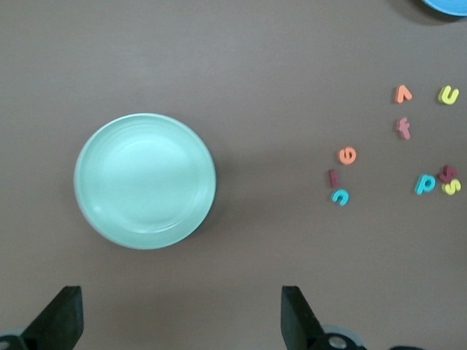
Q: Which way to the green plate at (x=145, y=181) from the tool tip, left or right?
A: left
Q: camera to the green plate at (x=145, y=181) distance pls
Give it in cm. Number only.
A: 50.2
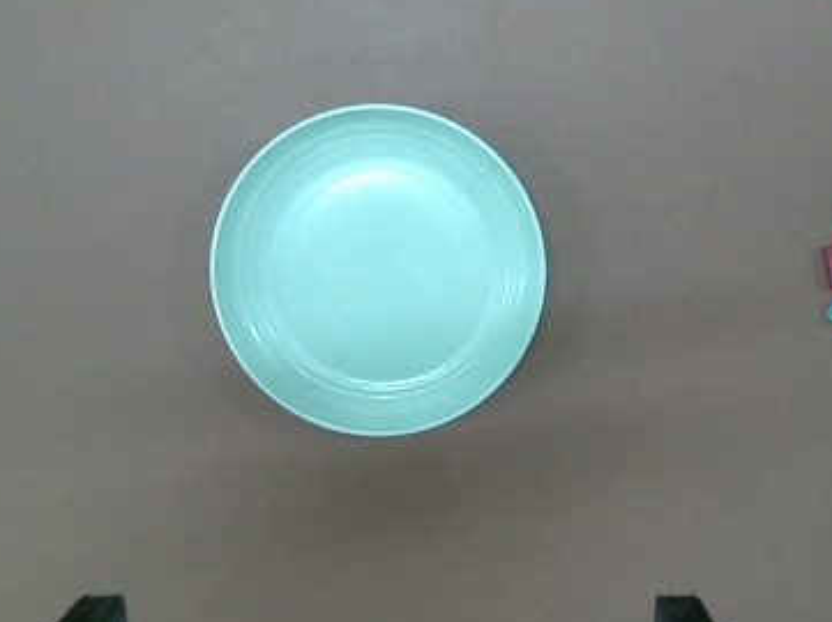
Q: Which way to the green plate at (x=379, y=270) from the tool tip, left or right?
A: left
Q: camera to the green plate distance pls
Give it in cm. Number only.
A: 54.9
